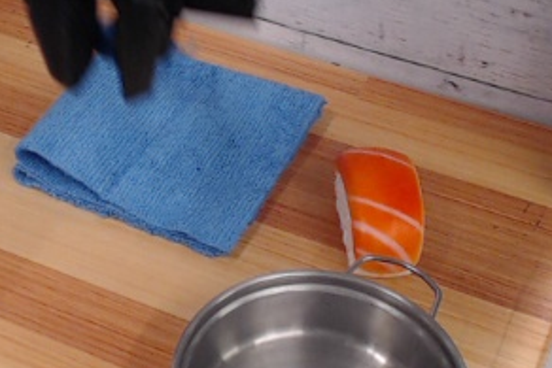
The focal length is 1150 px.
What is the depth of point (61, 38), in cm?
38.5
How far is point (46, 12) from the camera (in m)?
0.378
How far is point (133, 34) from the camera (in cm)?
37.4
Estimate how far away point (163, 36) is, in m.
0.373
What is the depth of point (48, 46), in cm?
39.0
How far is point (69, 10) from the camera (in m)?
0.380
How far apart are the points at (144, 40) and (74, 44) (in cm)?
3.1
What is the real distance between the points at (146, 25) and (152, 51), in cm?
1.1
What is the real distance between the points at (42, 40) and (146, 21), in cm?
4.1
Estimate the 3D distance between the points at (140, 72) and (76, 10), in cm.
3.0
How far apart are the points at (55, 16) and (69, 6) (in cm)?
0.5
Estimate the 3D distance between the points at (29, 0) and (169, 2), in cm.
4.7
